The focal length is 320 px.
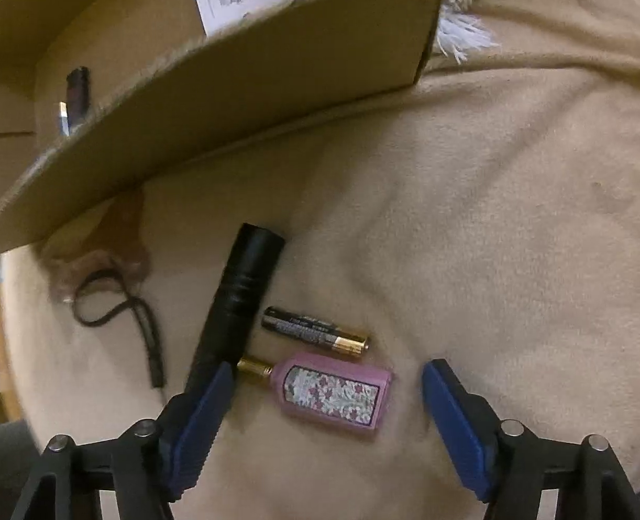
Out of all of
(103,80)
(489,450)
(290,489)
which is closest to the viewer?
(489,450)

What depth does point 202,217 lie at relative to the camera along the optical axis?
0.142 meters

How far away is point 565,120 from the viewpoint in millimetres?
97

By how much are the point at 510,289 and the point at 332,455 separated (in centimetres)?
9.7

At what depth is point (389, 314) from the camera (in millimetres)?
116

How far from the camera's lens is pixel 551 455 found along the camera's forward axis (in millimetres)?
56

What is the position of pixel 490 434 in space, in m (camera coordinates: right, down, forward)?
(0.045, 0.045, 0.066)

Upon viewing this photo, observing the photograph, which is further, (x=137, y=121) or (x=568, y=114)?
(x=568, y=114)

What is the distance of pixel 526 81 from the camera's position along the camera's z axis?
10.1cm

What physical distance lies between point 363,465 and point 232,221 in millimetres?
118

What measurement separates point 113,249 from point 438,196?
17.0cm

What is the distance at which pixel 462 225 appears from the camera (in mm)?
111

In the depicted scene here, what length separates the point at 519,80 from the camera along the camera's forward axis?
0.335ft

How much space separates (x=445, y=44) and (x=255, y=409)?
0.585 feet

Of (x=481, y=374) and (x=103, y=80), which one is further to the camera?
(x=103, y=80)

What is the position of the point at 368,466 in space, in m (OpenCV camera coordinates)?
(0.020, 0.085, 0.112)

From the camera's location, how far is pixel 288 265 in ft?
0.424

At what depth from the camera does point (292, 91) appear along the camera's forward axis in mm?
90

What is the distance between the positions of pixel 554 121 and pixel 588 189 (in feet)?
0.103

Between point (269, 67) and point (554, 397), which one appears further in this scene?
point (554, 397)

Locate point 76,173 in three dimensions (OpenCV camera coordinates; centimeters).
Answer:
(-8.1, -3.0, 8.2)

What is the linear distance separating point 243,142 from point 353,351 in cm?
10.2

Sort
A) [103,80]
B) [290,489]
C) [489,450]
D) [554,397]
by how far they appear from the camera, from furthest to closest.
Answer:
[103,80]
[290,489]
[554,397]
[489,450]
